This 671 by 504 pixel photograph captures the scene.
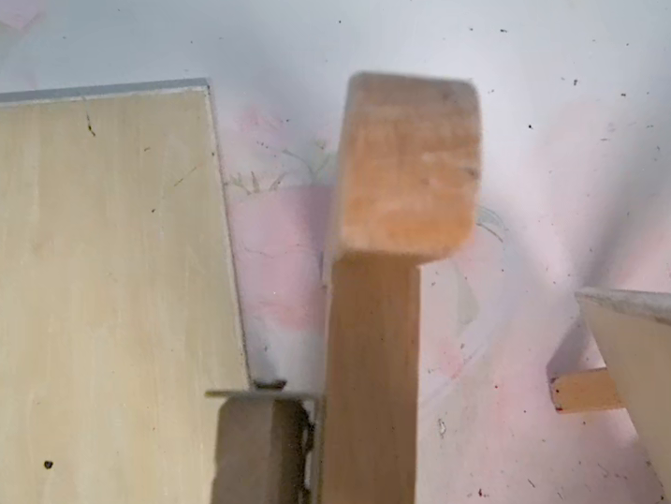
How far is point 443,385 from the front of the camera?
33.4 cm

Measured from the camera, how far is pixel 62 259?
31.9 centimetres

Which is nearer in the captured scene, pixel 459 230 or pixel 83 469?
pixel 459 230

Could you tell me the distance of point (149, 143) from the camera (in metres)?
0.336

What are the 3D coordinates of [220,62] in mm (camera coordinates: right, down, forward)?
(-62, -99, 353)

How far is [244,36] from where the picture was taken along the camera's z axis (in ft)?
1.173

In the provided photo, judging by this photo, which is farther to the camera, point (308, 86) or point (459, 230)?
point (308, 86)

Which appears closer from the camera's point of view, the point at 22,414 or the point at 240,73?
the point at 22,414

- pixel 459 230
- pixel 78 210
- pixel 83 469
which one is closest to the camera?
pixel 459 230

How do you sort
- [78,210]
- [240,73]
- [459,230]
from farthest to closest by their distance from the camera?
[240,73], [78,210], [459,230]

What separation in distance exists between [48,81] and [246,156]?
105 mm

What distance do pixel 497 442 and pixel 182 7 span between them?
282mm

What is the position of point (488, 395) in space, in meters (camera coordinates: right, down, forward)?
(0.083, 0.072, 0.336)

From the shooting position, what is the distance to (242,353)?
32.0cm

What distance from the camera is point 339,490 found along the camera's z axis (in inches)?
3.22

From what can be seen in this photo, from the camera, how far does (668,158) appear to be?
0.382 meters

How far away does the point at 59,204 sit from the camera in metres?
0.324

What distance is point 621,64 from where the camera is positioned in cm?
39.0

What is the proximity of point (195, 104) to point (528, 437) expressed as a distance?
244 millimetres

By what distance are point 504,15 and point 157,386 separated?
11.19 inches

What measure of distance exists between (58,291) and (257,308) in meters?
0.092

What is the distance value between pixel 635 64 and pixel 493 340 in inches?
8.00

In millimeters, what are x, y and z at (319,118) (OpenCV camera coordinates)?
(-8, -70, 354)
